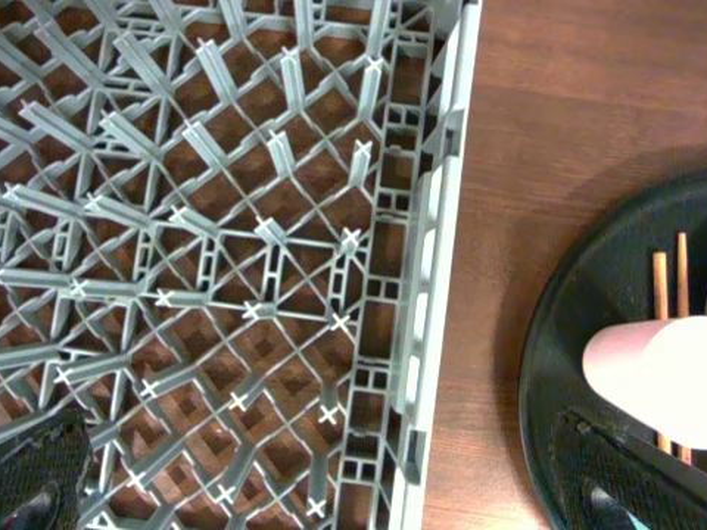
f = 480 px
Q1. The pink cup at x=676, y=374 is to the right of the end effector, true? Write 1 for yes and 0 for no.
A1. 1

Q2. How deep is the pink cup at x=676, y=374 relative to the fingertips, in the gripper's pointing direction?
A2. 15.2 centimetres.

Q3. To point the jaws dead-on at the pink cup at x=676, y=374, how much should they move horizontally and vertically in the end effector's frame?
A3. Right 20.9 centimetres and down 10.8 centimetres.

